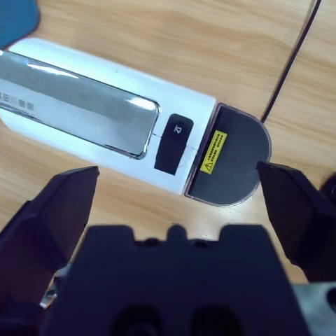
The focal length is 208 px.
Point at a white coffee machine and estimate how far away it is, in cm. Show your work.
Pixel: (90, 112)
Edge pixels: (103, 166), (137, 70)
Size in the image = sqrt((137 - 103)^2 + (166 - 70)^2) = 102 px
Actual size ≈ 9.1 cm
Distance from the camera = focal length * actual size / size in the image = 208 * 9.1 / 102 = 18.6 cm
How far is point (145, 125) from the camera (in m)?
0.17
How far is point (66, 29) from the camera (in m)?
0.38
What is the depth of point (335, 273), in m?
0.07
